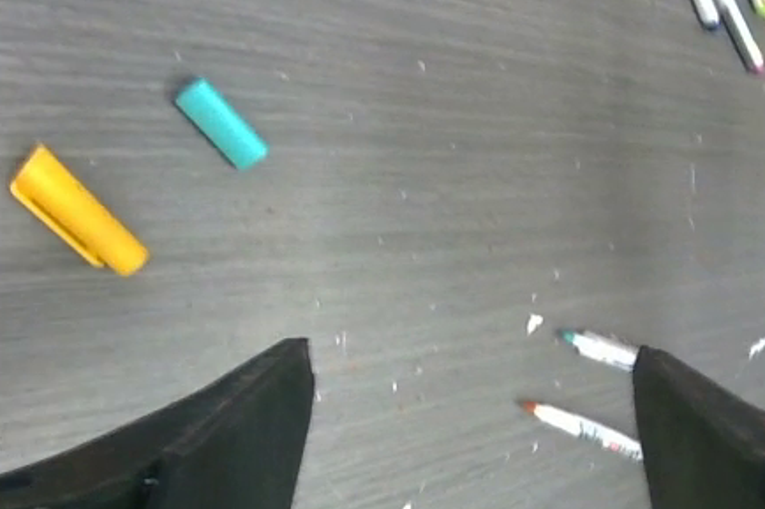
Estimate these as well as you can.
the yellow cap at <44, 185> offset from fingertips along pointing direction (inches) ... 2.2
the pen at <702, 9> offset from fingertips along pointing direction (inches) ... 11.5
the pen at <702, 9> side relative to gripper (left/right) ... right
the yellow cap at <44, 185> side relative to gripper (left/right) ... left
